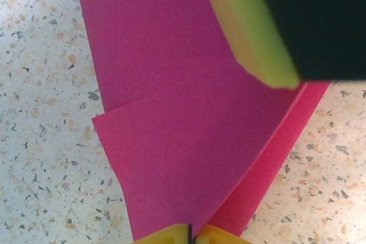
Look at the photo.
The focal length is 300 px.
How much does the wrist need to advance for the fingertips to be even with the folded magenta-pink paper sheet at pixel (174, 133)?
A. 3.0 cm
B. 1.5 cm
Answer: A
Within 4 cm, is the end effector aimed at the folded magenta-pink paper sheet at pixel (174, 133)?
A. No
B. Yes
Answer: B
